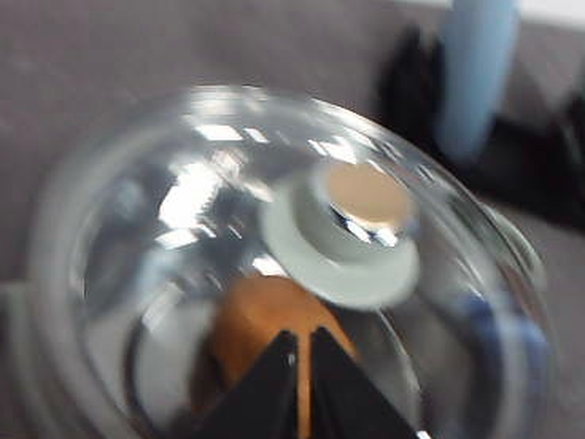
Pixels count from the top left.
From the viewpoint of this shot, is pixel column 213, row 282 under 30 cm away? nope
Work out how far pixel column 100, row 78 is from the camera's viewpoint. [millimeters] Estimated at 583 mm.
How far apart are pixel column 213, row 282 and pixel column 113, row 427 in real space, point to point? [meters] 0.17 m
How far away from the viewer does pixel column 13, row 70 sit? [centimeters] Roughly 56 cm.
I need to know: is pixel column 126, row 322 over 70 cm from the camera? nope
